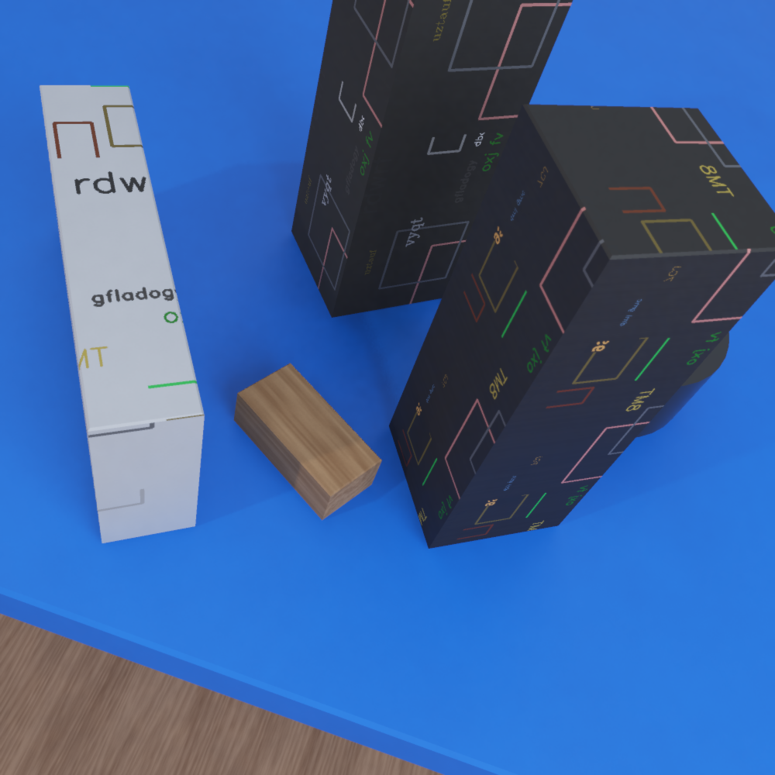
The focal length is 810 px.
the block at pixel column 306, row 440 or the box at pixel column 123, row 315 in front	The box.
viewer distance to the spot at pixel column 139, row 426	27.5 centimetres.
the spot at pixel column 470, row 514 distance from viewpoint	34.9 centimetres.
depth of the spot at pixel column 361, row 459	36.2 centimetres.
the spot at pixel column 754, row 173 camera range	61.7 centimetres.
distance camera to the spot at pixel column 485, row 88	34.5 centimetres.
